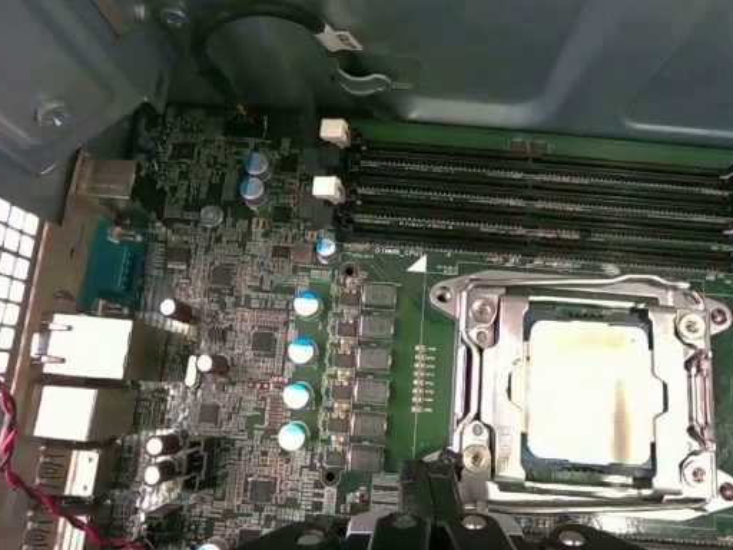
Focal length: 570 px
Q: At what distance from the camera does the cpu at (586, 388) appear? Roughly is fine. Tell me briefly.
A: 18 centimeters from the camera.
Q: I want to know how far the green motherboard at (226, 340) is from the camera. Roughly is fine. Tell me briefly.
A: It's 19 centimeters away.
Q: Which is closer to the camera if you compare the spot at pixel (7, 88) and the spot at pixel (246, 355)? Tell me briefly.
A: Pretty sure it's the spot at pixel (7, 88).
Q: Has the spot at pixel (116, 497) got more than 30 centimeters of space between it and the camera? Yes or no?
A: No.
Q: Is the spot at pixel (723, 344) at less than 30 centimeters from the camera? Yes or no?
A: Yes.
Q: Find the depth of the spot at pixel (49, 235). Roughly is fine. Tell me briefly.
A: Around 16 centimeters.
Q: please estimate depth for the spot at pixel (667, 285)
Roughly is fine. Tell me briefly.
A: I'd estimate 19 centimeters.
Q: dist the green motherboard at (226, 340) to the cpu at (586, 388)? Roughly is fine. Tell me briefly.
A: Around 12 centimeters.
